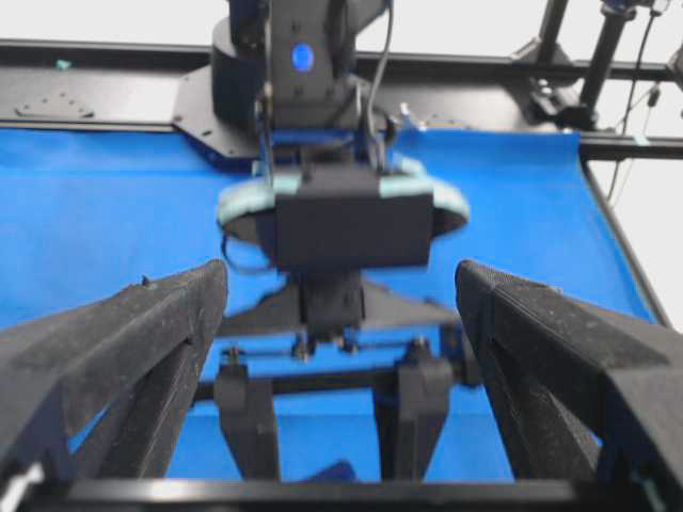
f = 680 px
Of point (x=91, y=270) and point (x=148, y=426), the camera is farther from point (x=91, y=270).
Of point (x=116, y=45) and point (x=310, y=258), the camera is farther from point (x=116, y=45).
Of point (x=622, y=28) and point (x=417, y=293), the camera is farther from point (x=622, y=28).
